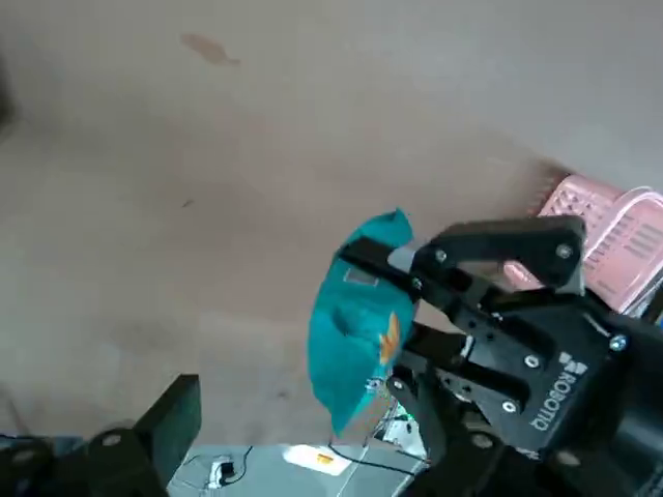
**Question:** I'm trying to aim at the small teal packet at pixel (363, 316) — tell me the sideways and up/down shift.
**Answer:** right 2.1 centimeters, up 2.2 centimeters

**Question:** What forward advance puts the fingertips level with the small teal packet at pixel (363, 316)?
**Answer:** 2.0 centimeters

